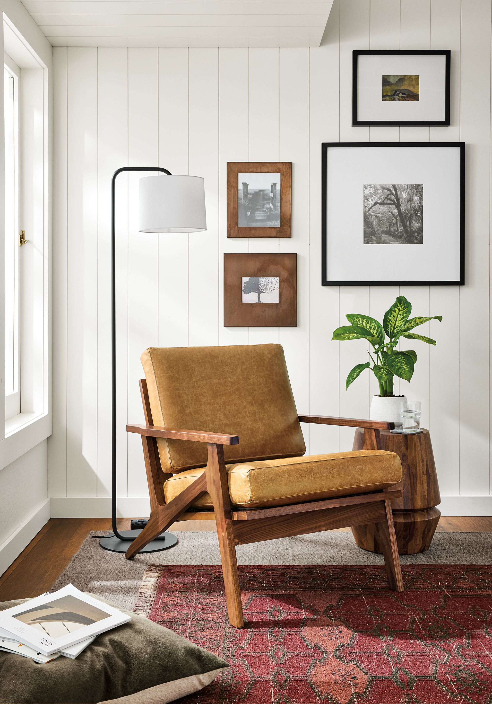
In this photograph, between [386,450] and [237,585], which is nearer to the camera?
[237,585]

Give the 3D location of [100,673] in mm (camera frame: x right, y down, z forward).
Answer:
(-337, 745, 1414)

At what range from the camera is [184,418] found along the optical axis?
92.7 inches

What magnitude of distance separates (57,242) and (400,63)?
199cm

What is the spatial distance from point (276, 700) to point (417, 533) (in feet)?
3.94

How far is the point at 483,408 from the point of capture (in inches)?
126

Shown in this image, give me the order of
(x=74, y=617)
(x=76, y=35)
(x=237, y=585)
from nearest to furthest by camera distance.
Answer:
(x=74, y=617), (x=237, y=585), (x=76, y=35)

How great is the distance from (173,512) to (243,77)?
2.22m

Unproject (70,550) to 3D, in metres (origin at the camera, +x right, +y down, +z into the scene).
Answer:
(-0.77, 0.87, 2.66)

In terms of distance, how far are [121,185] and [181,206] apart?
2.57ft

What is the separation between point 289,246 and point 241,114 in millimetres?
718

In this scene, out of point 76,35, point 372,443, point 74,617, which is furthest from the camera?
point 76,35

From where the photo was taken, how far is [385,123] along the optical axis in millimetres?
3145

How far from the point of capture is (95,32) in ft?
9.79

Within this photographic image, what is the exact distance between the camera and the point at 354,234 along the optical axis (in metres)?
3.18

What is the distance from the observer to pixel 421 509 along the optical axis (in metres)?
2.55

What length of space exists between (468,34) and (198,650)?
3138 mm

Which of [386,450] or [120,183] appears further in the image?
[120,183]

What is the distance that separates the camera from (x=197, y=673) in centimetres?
152

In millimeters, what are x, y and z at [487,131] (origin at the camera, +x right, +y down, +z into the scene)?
(1248, -1139, 3146)

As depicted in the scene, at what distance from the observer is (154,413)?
2371mm

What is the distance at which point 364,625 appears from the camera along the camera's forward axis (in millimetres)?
1903
